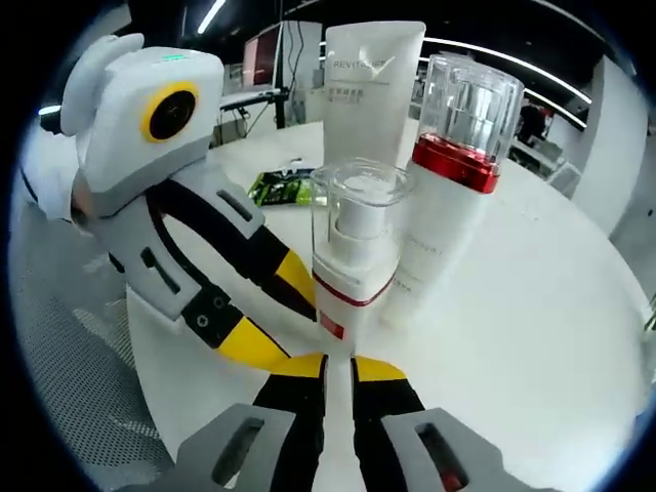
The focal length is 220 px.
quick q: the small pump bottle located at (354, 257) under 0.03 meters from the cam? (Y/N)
N

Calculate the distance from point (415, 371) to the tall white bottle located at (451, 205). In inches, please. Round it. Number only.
5

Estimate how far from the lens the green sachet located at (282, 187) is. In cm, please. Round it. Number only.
29

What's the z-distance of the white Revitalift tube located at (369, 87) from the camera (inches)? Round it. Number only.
3

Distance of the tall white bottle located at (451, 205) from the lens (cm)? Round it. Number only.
8

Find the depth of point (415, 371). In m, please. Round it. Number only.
0.13

